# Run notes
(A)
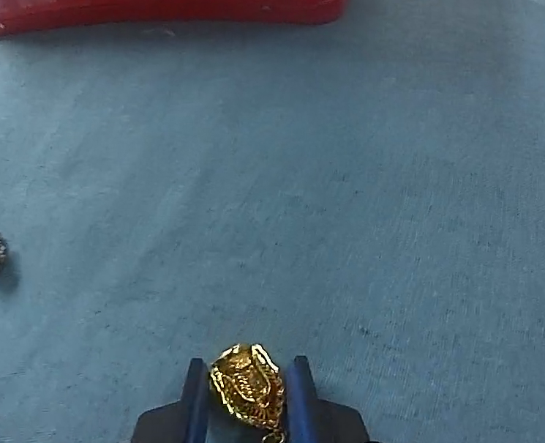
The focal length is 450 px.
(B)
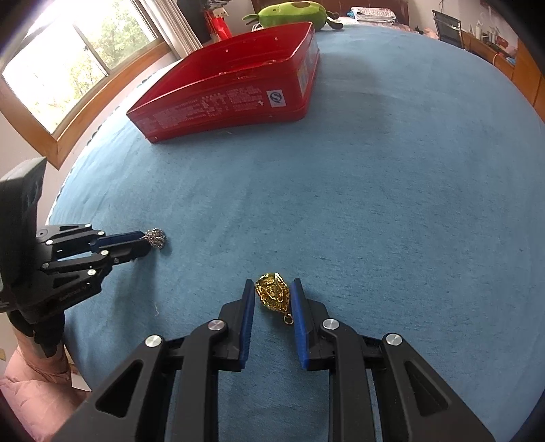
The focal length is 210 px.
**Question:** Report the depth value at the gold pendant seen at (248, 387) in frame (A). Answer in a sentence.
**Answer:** It's 11.8 centimetres away.

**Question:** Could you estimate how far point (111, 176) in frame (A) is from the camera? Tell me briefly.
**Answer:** Depth: 16.9 centimetres.

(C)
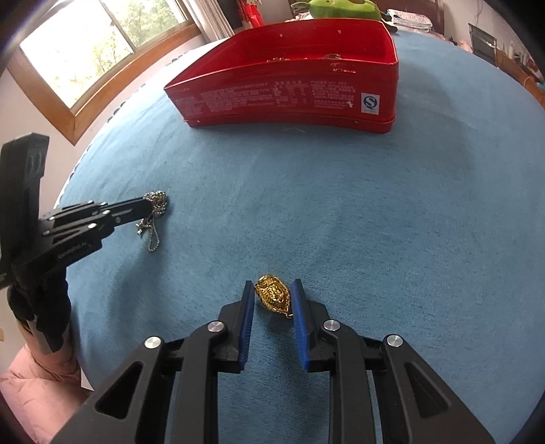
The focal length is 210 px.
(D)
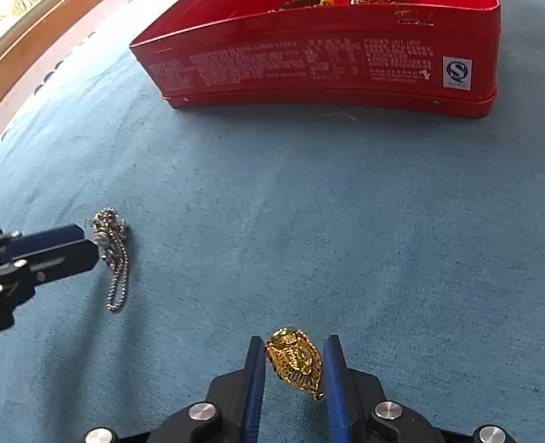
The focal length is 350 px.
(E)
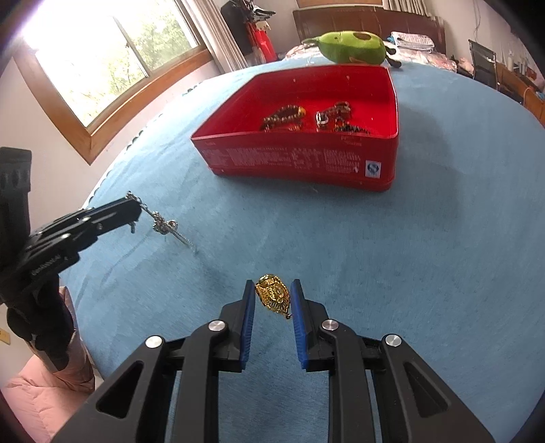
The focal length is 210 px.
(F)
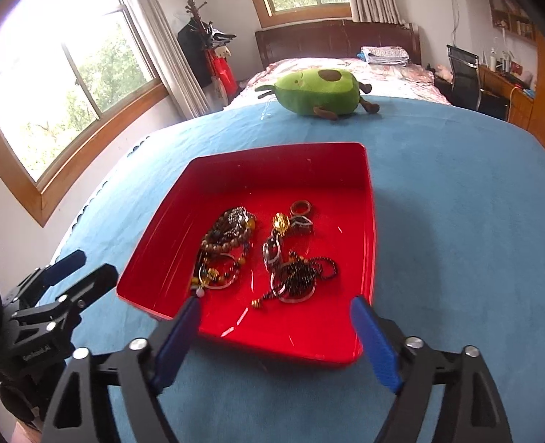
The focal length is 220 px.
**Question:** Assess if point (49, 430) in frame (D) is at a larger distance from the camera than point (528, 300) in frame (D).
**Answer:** yep

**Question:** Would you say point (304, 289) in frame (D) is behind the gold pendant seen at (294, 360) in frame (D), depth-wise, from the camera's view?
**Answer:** yep

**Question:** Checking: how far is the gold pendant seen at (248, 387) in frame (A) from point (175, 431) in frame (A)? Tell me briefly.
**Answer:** Roughly 3.7 centimetres in a straight line.

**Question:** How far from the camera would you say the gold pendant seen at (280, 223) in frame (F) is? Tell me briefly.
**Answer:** Somewhere near 25.3 centimetres.

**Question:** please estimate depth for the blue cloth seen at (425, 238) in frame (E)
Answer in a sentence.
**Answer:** That's 15.7 centimetres.

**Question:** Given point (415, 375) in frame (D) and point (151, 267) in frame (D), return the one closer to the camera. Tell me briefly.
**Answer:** Closer: point (415, 375) in frame (D)

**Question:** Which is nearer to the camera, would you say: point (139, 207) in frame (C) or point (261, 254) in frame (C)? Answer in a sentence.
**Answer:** The nearer one is point (261, 254) in frame (C).

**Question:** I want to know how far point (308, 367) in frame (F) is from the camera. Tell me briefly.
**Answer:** Looks like 16.7 centimetres.

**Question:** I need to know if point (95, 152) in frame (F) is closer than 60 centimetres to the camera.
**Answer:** nope

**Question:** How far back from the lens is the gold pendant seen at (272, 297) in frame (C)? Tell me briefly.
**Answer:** 12.0 centimetres or so.

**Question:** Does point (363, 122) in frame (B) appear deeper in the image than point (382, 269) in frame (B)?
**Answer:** yep

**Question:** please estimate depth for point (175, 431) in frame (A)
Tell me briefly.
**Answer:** About 8.3 centimetres from the camera.

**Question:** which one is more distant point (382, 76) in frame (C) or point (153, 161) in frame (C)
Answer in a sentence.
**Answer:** Point (153, 161) in frame (C) is more distant.

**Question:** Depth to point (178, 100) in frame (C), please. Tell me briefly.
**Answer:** Roughly 19.2 centimetres.

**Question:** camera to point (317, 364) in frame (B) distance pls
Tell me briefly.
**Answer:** 6.5 centimetres.

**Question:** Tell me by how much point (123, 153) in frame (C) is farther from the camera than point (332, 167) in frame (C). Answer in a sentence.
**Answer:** Point (123, 153) in frame (C) is farther by 13.0 centimetres.

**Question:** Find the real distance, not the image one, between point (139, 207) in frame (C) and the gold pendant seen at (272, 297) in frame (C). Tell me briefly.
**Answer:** About 14.6 centimetres apart.

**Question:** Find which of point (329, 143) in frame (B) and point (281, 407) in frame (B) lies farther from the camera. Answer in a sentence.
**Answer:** Point (329, 143) in frame (B) is further away.

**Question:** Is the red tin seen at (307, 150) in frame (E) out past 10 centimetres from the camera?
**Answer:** yep

